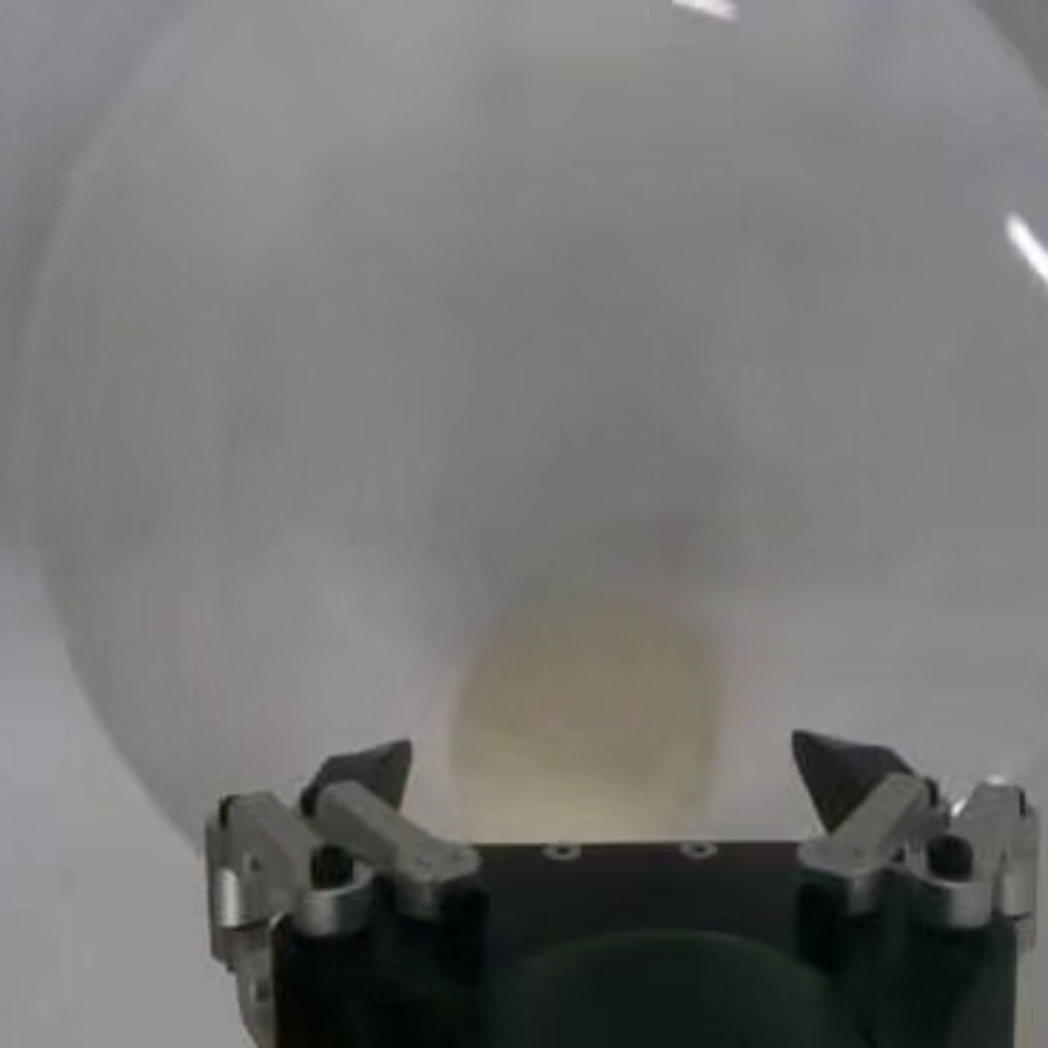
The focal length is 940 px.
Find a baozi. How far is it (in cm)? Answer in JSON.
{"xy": [585, 713], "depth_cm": 28.4}
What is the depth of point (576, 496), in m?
0.27
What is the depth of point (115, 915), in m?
0.27
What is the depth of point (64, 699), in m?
0.26
